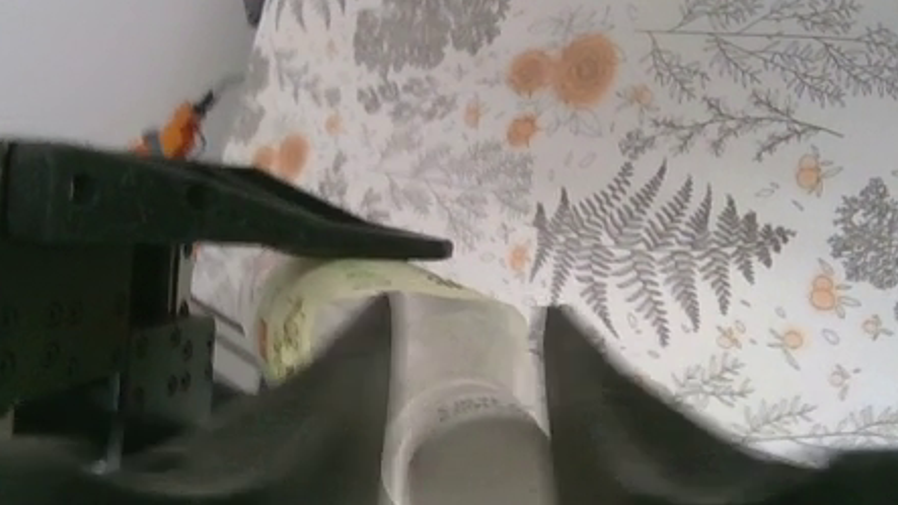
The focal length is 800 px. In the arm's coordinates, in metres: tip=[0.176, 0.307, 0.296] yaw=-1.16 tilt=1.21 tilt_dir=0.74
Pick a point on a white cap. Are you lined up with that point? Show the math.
White cap: pixel (473, 471)
Going straight down, the gripper lands at: (882, 362)
Error right in the picture ≈ 0.005 m (measured parallel to the ground, though from here the point appears left of the landing spot)
Error up in the picture ≈ -0.027 m
Picture right, in the arm's axes = (cos(yaw), sin(yaw)) = (cos(-1.16), sin(-1.16)) = (0.399, -0.917)
Picture up, in the arm's axes = (-sin(yaw), cos(yaw)) = (0.917, 0.399)
Move = error right · picture right + error up · picture up = 0.005 · (0.399, -0.917) + (-0.027) · (0.917, 0.399) = (-0.023, -0.015) m
Target = tip + move = (0.176, 0.307) + (-0.023, -0.015) = (0.153, 0.292) m
Distance to move = √((-0.023)² + (-0.015)²) = 0.027 m
Lined up (within 0.02 m)? 0.027 ≥ 0.02, so no
